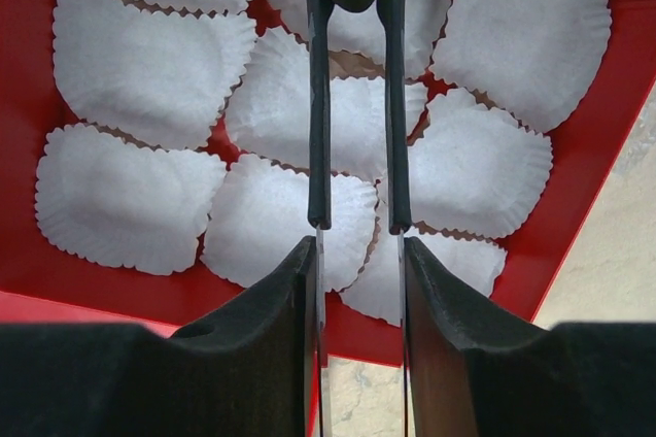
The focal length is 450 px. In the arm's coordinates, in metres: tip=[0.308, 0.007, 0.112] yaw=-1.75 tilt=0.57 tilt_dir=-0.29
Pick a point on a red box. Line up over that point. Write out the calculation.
Red box: pixel (3, 202)
Where the gripper would land: (351, 174)
Gap right in the image ~ -0.149 m
Gap up in the image ~ 0.002 m
Image right, in the arm's axes = (cos(yaw), sin(yaw)) = (cos(-1.75), sin(-1.75)) = (-0.178, -0.984)
Image up, in the arm's axes = (-sin(yaw), cos(yaw)) = (0.984, -0.178)
Move = gap right * image right + gap up * image up = -0.149 * (-0.178, -0.984) + 0.002 * (0.984, -0.178) = (0.028, 0.146) m
New position = tip + move = (0.308, 0.007) + (0.028, 0.146) = (0.336, 0.153) m
Length of the move = sqrt(0.028**2 + 0.146**2) = 0.149 m
Lined up before moving (within 0.02 m)? 0.149 >= 0.02, so no
